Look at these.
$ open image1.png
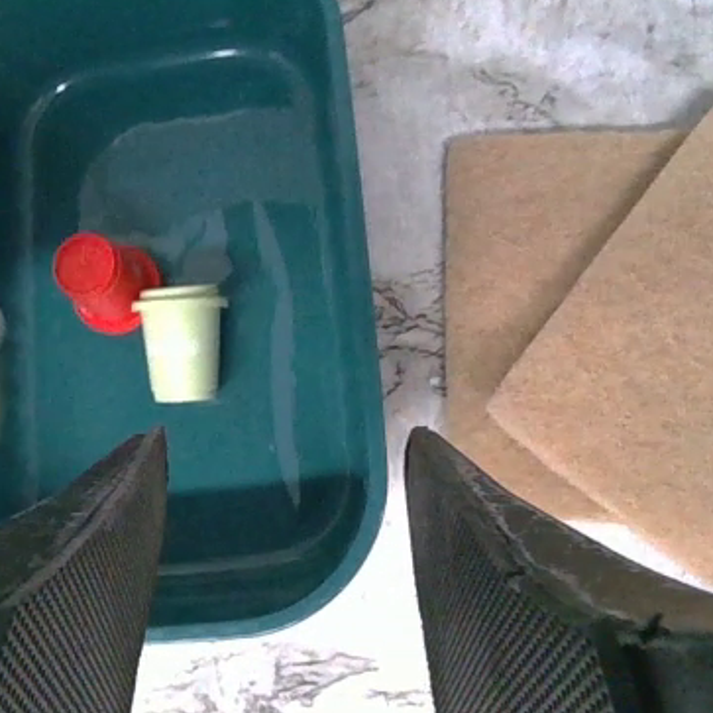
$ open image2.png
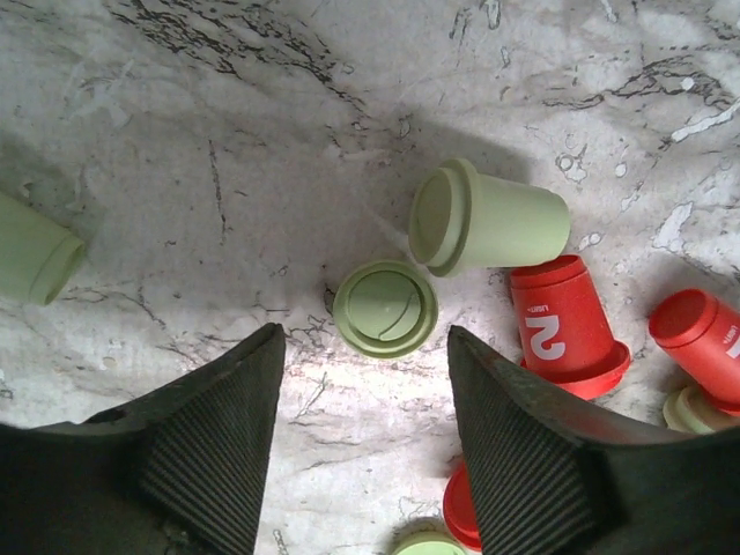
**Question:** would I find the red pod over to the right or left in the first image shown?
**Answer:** Left

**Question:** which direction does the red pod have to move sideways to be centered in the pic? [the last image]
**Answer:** Left

